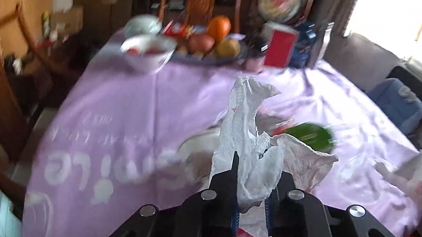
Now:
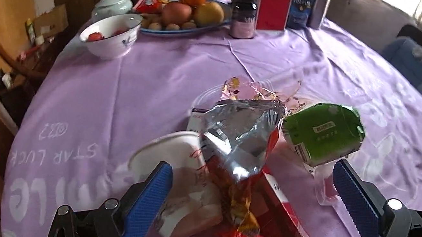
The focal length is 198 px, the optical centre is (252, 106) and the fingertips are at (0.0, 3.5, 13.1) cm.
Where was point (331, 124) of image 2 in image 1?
[311, 136]
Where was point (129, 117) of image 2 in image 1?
[169, 119]
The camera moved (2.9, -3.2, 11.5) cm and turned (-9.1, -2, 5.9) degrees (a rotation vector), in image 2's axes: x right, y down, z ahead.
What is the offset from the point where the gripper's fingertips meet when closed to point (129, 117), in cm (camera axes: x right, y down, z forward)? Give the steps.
Match in image 1: (169, 119)
Lens distortion: too large to triangulate
Depth ≈ 24.2 cm
Right of the camera ≈ -17.5 cm
Down from the camera ≈ 1.5 cm
Offset = (right, down, depth) - fingertips = (-17.5, 1.5, 24.2) - (0.0, 3.5, 13.1) = (-17.5, -2.0, 11.1) cm
If I closed now, would that point be between the fingertips? no
